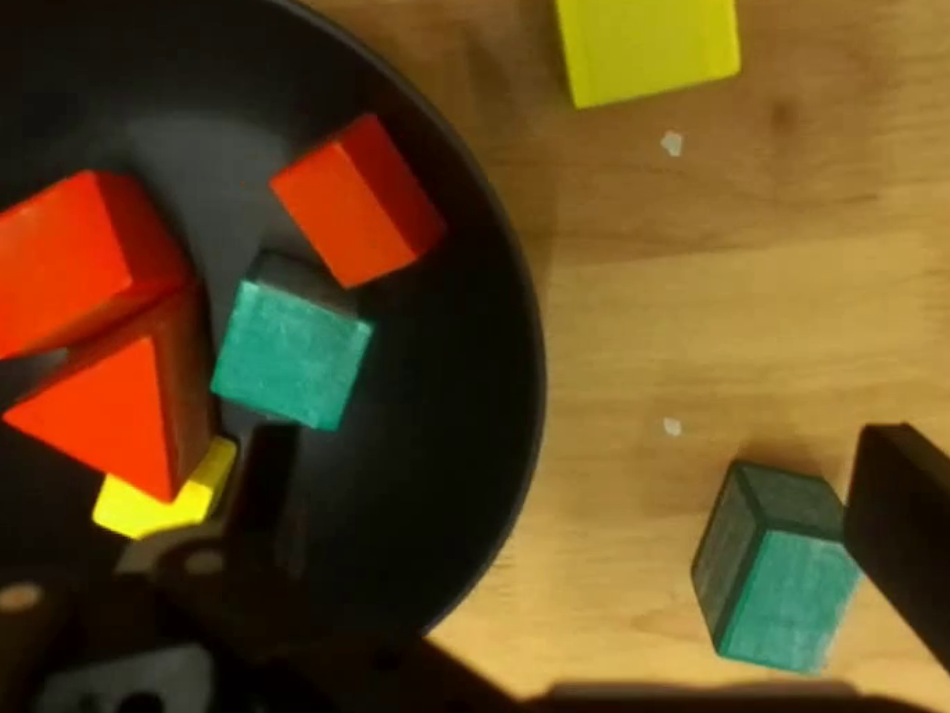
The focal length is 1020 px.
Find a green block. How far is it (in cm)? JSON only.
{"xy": [293, 355], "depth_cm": 24.7}
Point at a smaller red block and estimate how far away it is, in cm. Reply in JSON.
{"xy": [362, 203], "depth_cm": 22.6}
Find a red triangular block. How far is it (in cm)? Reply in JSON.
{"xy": [108, 412], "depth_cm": 24.3}
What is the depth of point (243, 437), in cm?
28.3
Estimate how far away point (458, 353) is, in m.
0.251
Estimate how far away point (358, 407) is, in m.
0.276
